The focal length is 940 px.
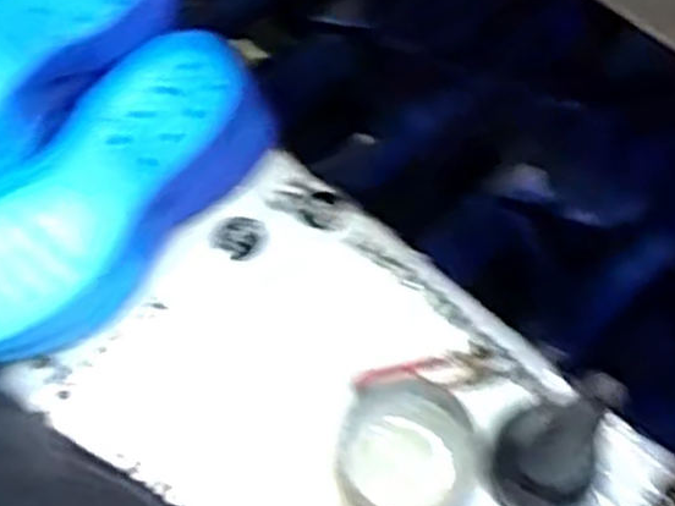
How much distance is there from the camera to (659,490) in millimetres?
575

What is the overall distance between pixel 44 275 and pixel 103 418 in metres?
0.10

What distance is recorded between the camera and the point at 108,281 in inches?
23.01

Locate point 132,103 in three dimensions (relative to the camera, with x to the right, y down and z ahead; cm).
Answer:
(-13.4, -9.8, 60.5)

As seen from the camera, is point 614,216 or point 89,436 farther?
point 614,216

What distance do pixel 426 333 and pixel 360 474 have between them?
11.4 centimetres

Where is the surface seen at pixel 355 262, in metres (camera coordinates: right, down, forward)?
(0.012, 0.006, 0.627)

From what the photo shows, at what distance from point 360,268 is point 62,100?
22.3 centimetres

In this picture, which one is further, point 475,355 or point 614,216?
point 614,216

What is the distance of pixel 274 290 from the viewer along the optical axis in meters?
0.62

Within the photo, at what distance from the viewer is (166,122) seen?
1.991 ft

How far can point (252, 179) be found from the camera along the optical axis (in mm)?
651

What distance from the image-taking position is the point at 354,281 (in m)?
0.62

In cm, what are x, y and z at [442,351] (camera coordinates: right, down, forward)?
(6.6, 6.2, 60.2)

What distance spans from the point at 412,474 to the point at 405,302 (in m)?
0.12

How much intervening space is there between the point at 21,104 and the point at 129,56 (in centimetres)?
7.5

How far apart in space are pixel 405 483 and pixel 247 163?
0.24 metres

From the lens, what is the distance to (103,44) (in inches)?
23.23

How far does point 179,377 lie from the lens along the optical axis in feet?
1.96

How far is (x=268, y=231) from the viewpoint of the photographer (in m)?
0.64
